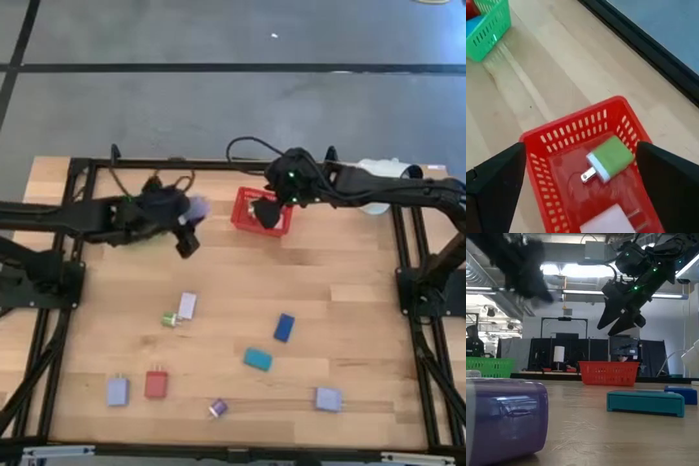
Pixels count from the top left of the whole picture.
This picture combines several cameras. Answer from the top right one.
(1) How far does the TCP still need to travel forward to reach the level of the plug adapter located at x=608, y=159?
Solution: 86 mm
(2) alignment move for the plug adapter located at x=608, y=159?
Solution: right 33 mm, down 59 mm
